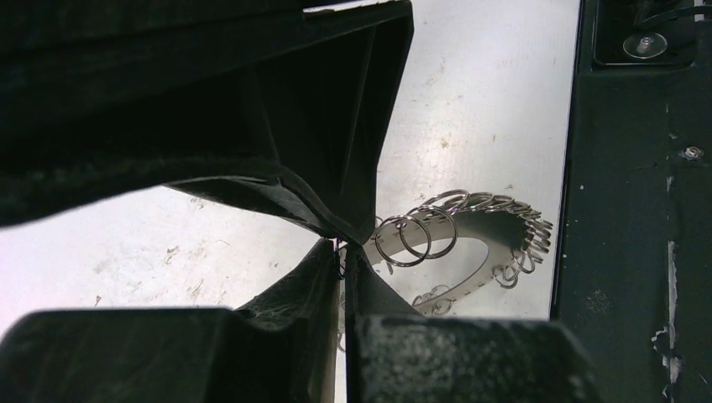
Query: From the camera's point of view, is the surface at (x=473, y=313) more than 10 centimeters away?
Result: Yes
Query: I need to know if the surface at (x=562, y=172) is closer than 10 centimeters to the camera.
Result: No
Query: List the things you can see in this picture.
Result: Black gripper parts, many thin metal rings on a curved holder, a scuffed white surface, and a dark panel with a screw in it.
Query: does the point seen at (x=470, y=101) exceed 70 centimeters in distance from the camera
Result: No
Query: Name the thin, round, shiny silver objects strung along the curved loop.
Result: Metal rings
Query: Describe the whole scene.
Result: A black gripper reaches over a scuffed white surface from the top and bottom of the view. Just beyond its tips is a curved, loop-shaped holder carrying many thin metal rings. A dark, worn panel with scratches runs along the right side.
